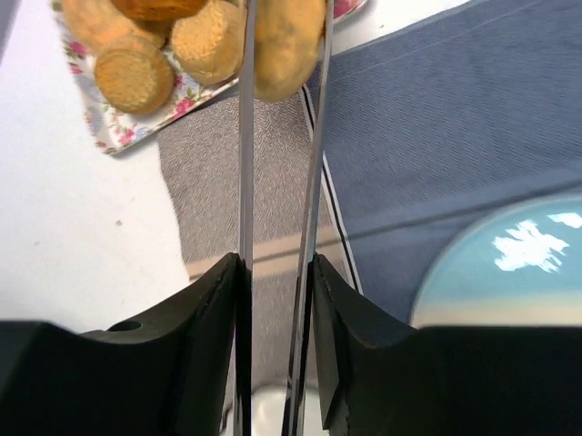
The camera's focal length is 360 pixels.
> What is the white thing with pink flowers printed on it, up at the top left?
It is a floral tray or dish with rounded orange-brown items on it.
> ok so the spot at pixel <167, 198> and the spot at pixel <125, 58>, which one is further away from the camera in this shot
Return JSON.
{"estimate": "spot at pixel <167, 198>"}
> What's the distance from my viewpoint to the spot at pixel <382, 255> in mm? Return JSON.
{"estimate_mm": 273}
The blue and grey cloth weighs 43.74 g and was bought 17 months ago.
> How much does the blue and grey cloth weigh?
43.74 g
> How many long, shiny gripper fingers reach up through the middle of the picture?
There are two long gripper fingers.
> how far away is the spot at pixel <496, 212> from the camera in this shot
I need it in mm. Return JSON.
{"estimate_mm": 248}
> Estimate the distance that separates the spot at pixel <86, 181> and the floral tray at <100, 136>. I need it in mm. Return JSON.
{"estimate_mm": 53}
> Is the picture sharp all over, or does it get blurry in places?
Blurry towards the edges
